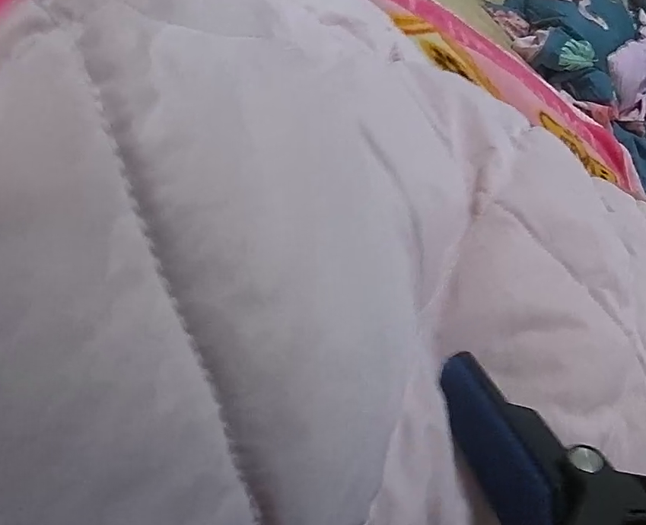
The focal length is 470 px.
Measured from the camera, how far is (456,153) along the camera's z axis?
15.3cm

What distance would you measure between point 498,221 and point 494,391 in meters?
0.06

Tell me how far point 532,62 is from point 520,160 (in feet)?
2.80

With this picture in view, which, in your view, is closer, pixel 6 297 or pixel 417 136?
pixel 6 297

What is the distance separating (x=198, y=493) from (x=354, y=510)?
0.03 meters

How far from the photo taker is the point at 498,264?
5.10 inches

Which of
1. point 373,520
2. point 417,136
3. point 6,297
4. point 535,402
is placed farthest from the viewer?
point 417,136

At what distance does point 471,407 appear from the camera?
0.313 feet

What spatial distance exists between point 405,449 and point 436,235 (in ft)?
0.19

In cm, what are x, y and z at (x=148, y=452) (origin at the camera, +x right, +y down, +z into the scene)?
(-2.0, 2.3, 5.0)

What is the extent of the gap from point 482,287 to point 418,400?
0.143 feet

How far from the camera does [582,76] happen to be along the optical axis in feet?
2.77

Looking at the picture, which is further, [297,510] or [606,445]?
[606,445]

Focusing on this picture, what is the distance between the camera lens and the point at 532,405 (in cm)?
10.8

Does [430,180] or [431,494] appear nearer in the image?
[431,494]

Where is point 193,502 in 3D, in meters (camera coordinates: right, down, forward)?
(-0.015, 0.030, 0.052)

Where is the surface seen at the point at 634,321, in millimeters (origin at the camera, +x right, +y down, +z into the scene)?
(119, 24, 149)

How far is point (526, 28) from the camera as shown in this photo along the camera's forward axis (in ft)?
3.21

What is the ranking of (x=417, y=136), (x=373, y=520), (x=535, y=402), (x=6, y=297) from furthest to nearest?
1. (x=417, y=136)
2. (x=535, y=402)
3. (x=373, y=520)
4. (x=6, y=297)

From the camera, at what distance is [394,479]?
0.259ft

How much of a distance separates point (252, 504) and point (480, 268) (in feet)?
0.31

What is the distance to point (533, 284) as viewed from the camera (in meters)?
0.13

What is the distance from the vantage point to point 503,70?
0.63 m
